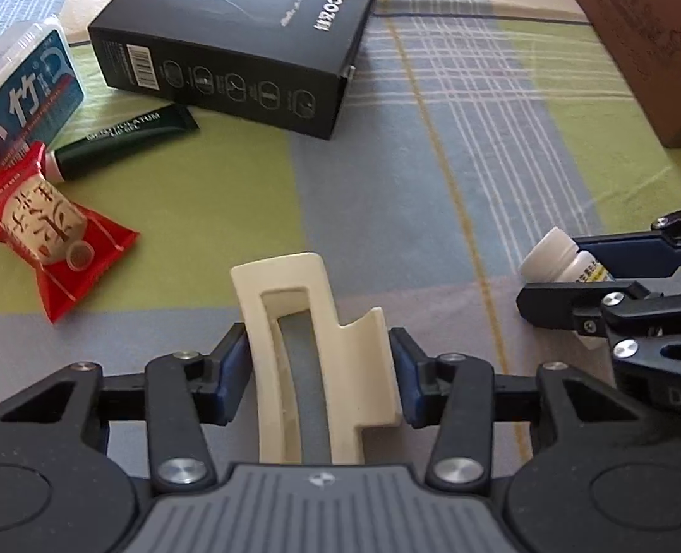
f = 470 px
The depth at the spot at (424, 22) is 25.1 cm.
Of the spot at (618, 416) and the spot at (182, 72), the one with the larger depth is the spot at (182, 72).
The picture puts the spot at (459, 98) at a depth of 22.8 cm.
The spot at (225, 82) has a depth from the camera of 19.0 cm.
